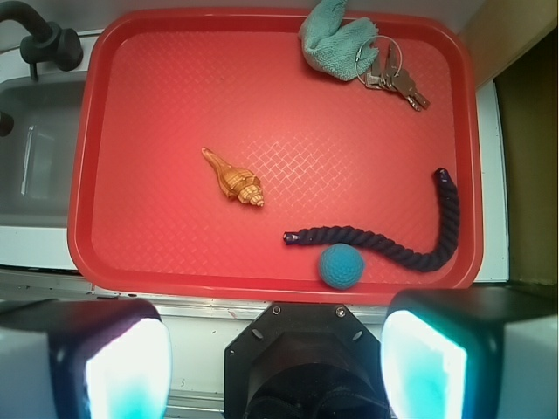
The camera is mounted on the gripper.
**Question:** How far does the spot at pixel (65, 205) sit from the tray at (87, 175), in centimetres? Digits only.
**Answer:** 5

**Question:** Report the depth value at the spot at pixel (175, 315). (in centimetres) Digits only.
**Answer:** 29

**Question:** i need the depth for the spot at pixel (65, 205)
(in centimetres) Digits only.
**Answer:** 31

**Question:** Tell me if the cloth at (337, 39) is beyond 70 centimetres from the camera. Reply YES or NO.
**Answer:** NO

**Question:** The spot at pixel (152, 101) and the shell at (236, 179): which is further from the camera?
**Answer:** spot at pixel (152, 101)

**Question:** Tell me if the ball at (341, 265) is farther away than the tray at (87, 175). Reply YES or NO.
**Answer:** NO

